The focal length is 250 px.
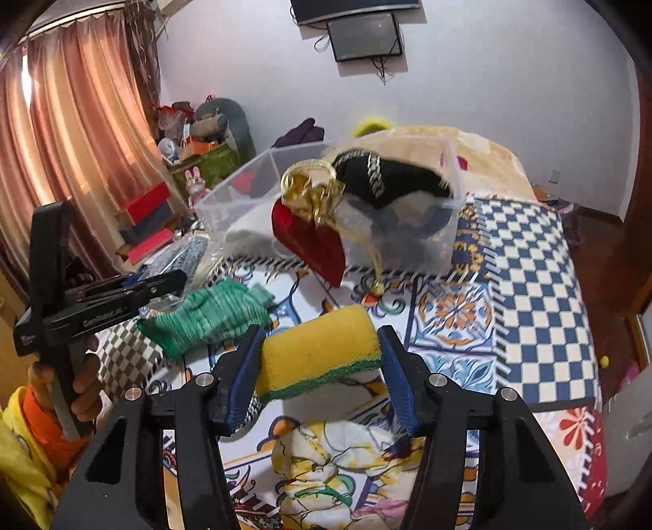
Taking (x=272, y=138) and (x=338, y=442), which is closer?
(x=338, y=442)

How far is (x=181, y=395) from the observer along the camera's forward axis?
0.204 feet

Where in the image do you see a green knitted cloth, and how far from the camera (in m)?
(212,318), 0.189 m

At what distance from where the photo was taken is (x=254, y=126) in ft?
5.242

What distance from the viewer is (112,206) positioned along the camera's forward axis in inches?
47.80

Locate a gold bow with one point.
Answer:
(312, 197)

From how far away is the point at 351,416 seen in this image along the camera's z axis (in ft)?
0.437

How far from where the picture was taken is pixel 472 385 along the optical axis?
125 millimetres

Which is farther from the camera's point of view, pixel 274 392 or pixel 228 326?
pixel 228 326

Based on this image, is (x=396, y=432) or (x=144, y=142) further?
(x=144, y=142)

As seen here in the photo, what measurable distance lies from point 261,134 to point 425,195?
184.1cm

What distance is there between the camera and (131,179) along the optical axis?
1.353m

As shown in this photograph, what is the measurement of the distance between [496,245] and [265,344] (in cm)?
22.4

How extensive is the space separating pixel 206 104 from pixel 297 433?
209.0cm

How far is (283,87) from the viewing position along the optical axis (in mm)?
1340

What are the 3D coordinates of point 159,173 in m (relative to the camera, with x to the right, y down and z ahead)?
(-1.155, -0.703, 1.461)

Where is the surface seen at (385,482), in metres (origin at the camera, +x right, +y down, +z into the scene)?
(0.035, 0.110, 0.093)

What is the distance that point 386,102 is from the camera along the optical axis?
1238mm

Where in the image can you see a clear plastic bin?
[444,228]

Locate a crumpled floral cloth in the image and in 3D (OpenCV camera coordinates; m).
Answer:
[338, 461], at (0.010, 0.098, 0.102)
